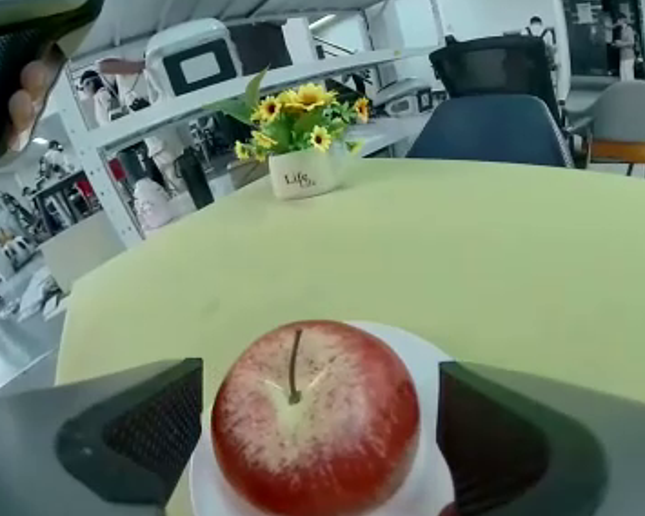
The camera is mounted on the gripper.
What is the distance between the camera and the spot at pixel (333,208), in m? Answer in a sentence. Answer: The distance from the camera to the spot at pixel (333,208) is 0.383 meters.
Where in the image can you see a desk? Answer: (538,266)
